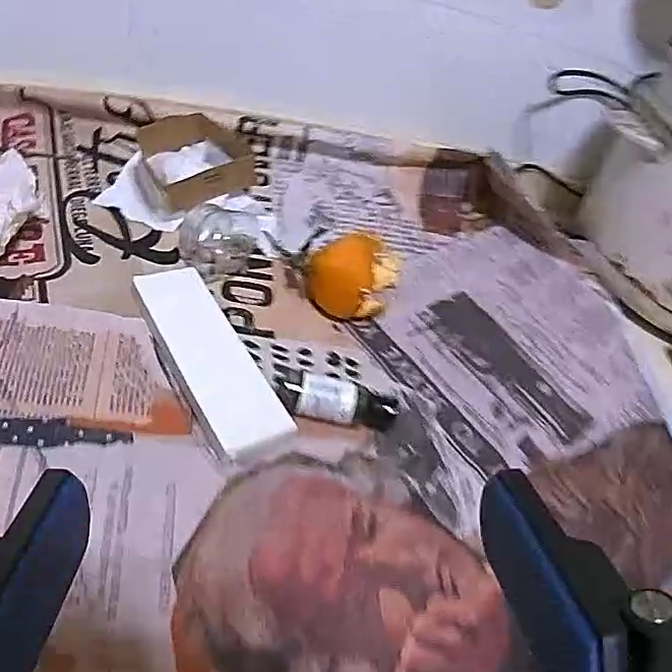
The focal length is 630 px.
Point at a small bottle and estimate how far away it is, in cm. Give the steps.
Position in the image: (336, 394)
Edges: (270, 385), (395, 418)
Size in pixels = √((395 − 270)² + (418 − 385)²) = 129 px
Physical size ≈ 8.4 cm
Depth = focal length × physical size ÷ size in pixels = 630 × 8.4 ÷ 129 = 41.0 cm
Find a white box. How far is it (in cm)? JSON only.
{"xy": [214, 369], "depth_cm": 38.6}
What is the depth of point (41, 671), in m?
0.245
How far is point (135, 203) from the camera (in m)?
0.515
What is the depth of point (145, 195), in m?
0.521
